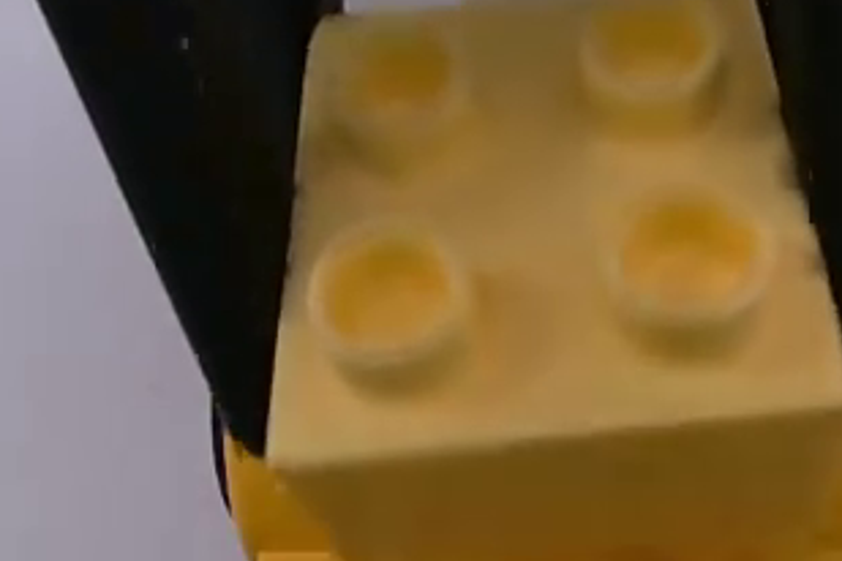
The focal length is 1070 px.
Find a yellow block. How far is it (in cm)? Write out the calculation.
Location: (562, 347)
Endpoints: (285, 292), (818, 252)
Apparent size = √((818 - 285)² + (292 - 252)²) = 534 px
Real size ≈ 3.3 cm
Distance = focal length × real size / apparent size = 1070 × 3.3 / 534 = 6.6 cm
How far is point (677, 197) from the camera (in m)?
0.065
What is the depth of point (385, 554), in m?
0.074
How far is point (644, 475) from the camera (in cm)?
6.6
